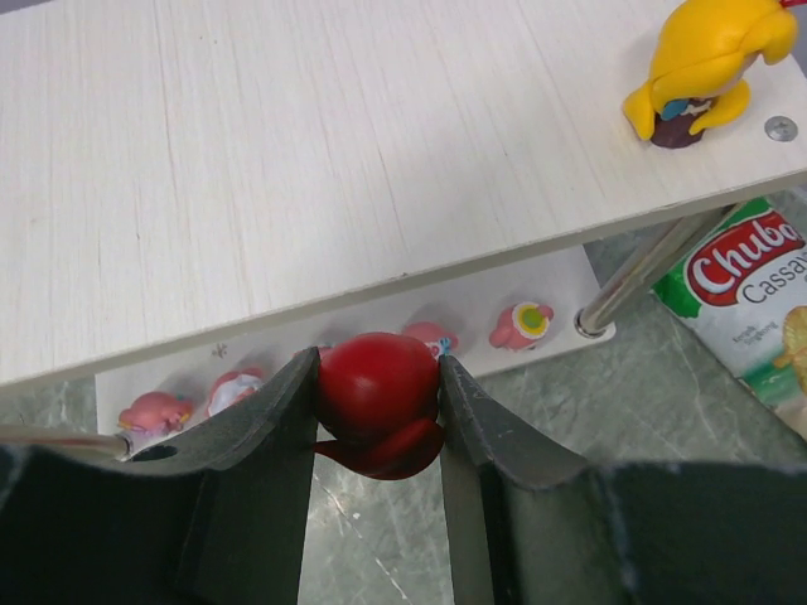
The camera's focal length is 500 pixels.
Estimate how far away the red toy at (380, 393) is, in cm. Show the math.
Real span ≈ 3.6 cm
Edges: (378, 478), (382, 333)
Apparent span = √((382 − 378)² + (478 − 333)²) = 145 px
Distance = focal length × real span / apparent span = 500 × 3.6 / 145 = 12.4 cm
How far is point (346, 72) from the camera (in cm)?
22.0
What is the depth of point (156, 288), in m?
0.195
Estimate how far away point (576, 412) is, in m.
0.498
